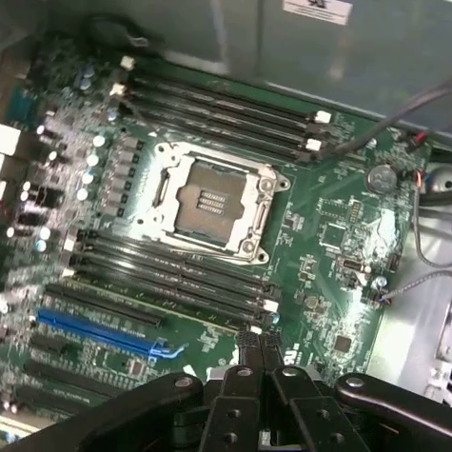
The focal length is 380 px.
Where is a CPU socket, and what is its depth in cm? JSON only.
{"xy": [212, 202], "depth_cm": 27.7}
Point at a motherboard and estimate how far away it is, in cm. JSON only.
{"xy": [185, 216], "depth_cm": 27.7}
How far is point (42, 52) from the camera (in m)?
0.29
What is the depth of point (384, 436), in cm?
9.4
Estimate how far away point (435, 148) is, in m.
0.29
